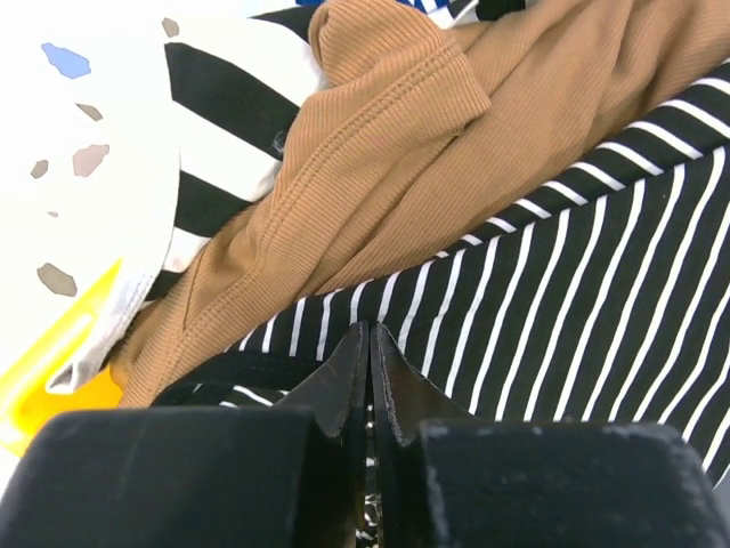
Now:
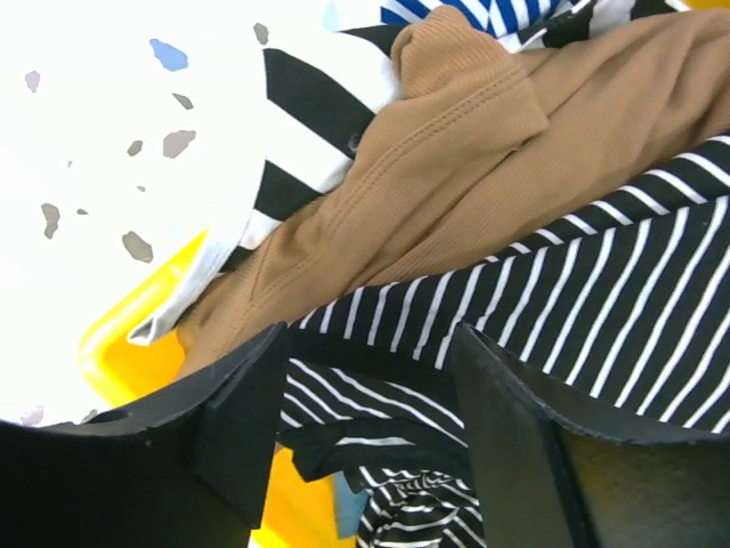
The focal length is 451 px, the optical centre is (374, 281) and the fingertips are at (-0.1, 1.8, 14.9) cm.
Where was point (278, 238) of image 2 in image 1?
[208, 256]
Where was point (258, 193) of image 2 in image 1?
[177, 209]
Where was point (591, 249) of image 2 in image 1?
[546, 234]
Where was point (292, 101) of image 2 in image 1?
[202, 100]
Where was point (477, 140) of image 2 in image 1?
[414, 128]
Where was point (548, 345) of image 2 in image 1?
[511, 343]
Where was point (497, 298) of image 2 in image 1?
[451, 296]
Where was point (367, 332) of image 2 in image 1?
[315, 346]
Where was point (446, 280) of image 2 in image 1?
[393, 281]
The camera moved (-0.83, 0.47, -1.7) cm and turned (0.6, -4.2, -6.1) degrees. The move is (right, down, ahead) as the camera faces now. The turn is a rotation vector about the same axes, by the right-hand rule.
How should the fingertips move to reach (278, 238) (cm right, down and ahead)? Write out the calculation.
In image 1: (208, 256)
Lens distortion: small
Without the rotation = (208, 256) rotated by (-0.6, 4.2, 6.1) degrees = (248, 246)
Disparity in x = 248 − 278 = -30 px
Pixels from centre = 248 − 374 = -126 px
Depth = (focal length × move right − pixels from centre × move ahead) ÷ disparity = (451 × (-0.83) − (-126) × (-1.7)) ÷ (-30) = (-374.33 − 214.2) ÷ (-30) = -588.53 ÷ (-30) = 19.6 cm
Right of the camera = (x − centre x) × depth ÷ focal length = (278 − 374) × 19.6 ÷ 451 = -4.2 cm
Down from the camera = (y − centre y) × depth ÷ focal length = (238 − 281) × 19.6 ÷ 451 = -1.9 cm
From the fingertips = (right, down, depth) − fingertips = (-4.2, -1.9, 19.6) − (-0.1, 1.8, 14.9) = (-4.1, -3.7, 4.7) cm
Between the fingers? no
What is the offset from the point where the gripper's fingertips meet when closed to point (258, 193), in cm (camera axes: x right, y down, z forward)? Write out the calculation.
In image 1: (177, 209)
Lens distortion: small
Without the rotation = (177, 209) rotated by (-0.6, 4.2, 6.1) degrees = (224, 198)
Disparity in x = 224 − 258 = -34 px
Pixels from centre = 224 − 374 = -150 px
Depth = (focal length × move right − pixels from centre × move ahead) ÷ disparity = (451 × (-0.83) − (-150) × (-1.7)) ÷ (-34) = (-374.33 − 255) ÷ (-34) = -629.33 ÷ (-34) = 18.5 cm
Right of the camera = (x − centre x) × depth ÷ focal length = (258 − 374) × 18.5 ÷ 451 = -4.8 cm
Down from the camera = (y − centre y) × depth ÷ focal length = (193 − 281) × 18.5 ÷ 451 = -3.6 cm
From the fingertips = (right, down, depth) − fingertips = (-4.8, -3.6, 18.5) − (-0.1, 1.8, 14.9) = (-4.7, -5.4, 3.6) cm
Between the fingers? no
